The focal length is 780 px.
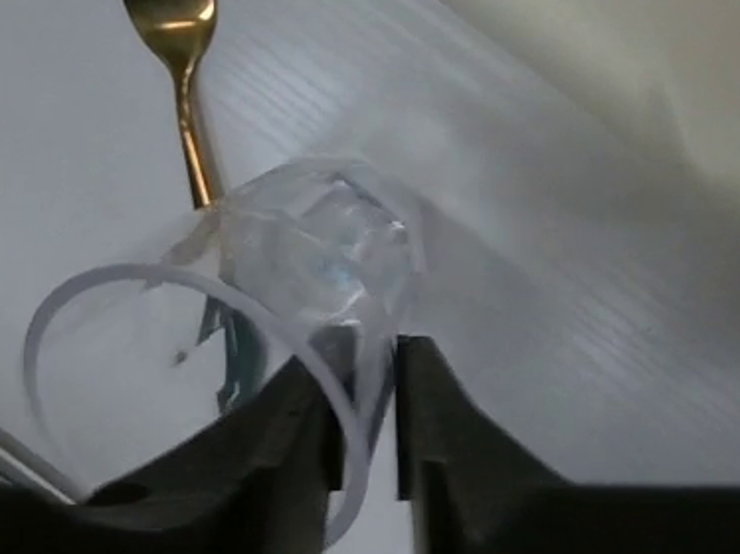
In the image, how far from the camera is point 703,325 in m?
0.169

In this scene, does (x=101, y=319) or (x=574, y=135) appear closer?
(x=574, y=135)

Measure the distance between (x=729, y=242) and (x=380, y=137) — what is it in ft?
0.257

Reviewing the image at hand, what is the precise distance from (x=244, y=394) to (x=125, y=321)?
4.2 centimetres

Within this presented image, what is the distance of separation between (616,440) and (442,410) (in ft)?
0.332

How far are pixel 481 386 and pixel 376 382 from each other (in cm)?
5.9

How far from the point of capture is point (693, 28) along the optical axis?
140 mm

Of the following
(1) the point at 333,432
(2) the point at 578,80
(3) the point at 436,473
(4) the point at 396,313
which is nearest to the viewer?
(3) the point at 436,473

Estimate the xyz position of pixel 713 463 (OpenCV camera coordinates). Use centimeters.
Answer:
(8.2, 4.5, 18.2)

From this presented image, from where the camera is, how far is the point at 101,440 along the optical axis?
0.250 meters

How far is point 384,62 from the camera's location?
0.168m

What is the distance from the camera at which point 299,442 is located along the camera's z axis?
0.094 meters

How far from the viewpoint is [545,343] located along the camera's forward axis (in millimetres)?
184

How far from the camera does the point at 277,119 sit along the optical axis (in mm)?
183

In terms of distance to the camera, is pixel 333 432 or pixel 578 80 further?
pixel 578 80

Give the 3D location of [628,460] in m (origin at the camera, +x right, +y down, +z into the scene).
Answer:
(0.064, 0.045, 0.190)

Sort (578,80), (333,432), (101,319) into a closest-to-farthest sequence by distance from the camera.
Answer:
1. (333,432)
2. (578,80)
3. (101,319)

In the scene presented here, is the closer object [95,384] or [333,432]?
[333,432]

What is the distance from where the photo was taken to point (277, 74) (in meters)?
0.178

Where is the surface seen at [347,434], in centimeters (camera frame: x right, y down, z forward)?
(-0.4, 2.6, 12.9)

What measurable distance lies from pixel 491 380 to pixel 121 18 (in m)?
0.125

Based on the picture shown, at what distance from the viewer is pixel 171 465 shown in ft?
0.283

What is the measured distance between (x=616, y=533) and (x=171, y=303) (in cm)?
19.3
